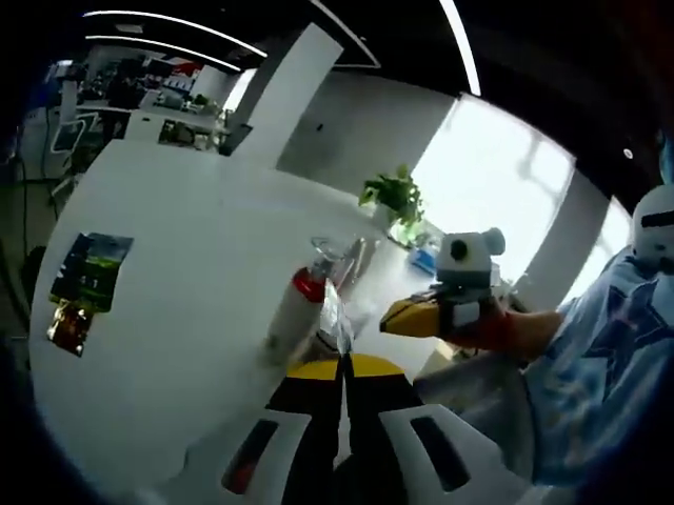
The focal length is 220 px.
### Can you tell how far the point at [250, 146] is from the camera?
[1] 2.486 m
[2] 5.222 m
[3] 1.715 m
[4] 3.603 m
1

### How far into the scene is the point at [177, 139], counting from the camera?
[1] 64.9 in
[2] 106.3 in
2

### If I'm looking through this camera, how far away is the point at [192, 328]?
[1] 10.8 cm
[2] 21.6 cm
2

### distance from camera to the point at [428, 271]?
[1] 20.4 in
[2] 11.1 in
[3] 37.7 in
3

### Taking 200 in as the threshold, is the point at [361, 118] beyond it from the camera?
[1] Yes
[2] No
2

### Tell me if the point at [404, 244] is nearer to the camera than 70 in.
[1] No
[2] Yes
2

